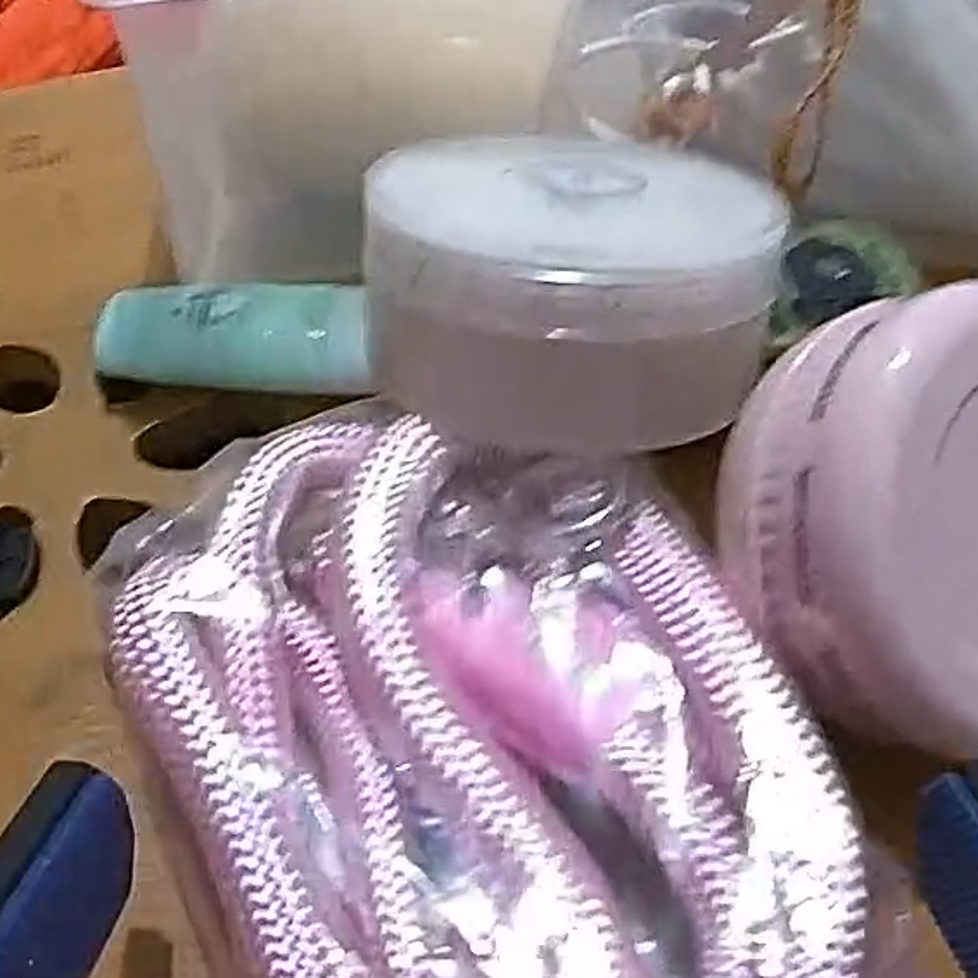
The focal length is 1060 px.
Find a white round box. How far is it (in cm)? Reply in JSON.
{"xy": [571, 301], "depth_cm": 13.4}
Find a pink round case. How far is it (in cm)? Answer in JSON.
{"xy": [959, 508], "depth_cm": 11.7}
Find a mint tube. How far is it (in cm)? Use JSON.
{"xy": [225, 334], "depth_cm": 18.1}
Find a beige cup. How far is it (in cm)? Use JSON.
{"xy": [389, 59], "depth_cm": 16.6}
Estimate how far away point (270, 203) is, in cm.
18.6
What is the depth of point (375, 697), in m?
0.120
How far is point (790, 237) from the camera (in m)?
0.207
